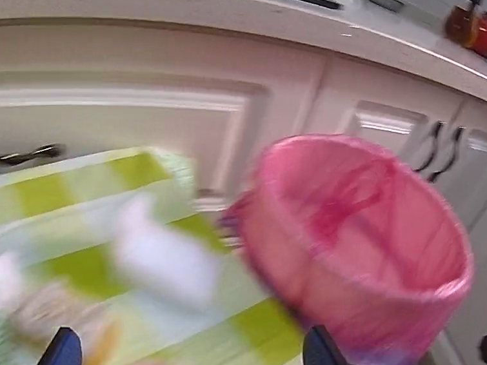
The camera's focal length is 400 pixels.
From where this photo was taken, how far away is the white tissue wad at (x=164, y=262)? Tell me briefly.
Maybe 30.0 cm.
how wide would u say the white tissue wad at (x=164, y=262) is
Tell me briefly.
Around 5.7 cm, I'd say.
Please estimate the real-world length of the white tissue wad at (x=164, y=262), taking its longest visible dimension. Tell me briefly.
Roughly 9.4 cm at its longest.
